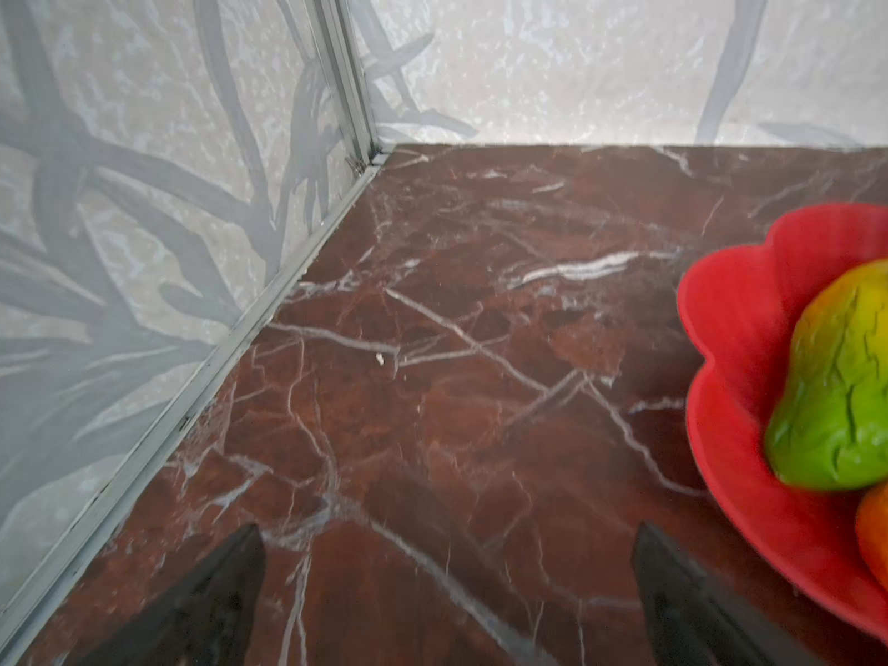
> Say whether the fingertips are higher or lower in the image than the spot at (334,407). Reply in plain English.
In the image, the fingertips appear lower than the spot at (334,407).
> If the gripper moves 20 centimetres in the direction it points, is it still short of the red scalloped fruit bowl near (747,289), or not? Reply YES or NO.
NO.
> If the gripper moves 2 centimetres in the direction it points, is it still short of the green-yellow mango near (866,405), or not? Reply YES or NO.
YES.
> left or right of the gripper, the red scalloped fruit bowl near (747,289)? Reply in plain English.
With the gripper as reference, the red scalloped fruit bowl near (747,289) sits to the right.
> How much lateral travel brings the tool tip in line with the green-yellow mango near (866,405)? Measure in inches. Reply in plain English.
Taken left-right from the claw, the green-yellow mango near (866,405) is located 6.3 inches right.
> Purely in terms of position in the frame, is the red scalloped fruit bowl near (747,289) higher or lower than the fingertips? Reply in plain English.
The red scalloped fruit bowl near (747,289) is higher in the frame.
